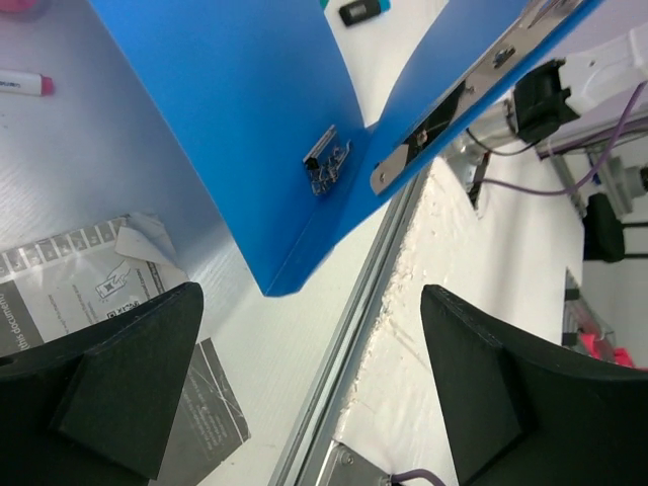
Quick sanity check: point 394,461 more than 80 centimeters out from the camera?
no
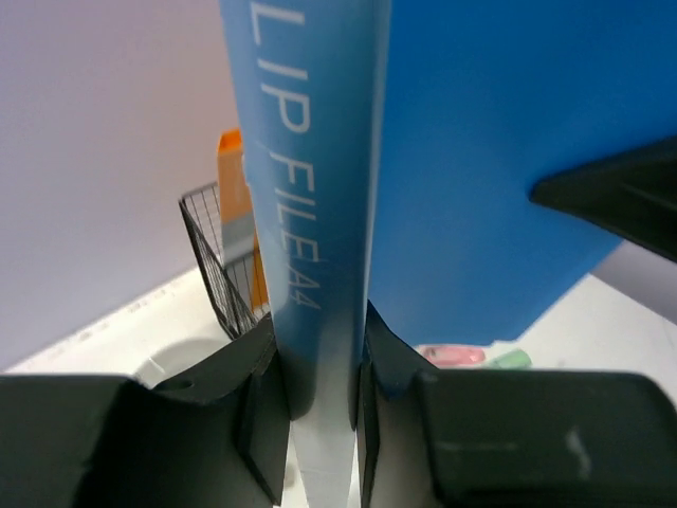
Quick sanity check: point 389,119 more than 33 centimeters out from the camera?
no
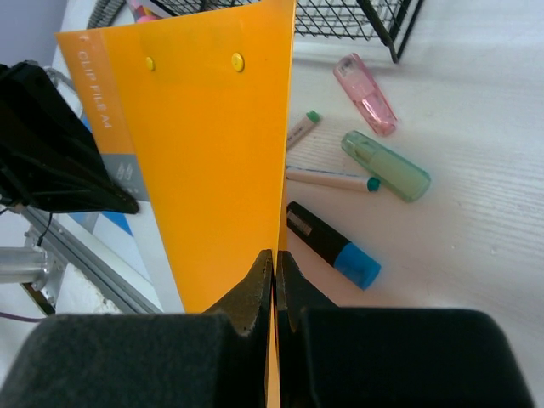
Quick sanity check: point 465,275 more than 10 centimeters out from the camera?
yes
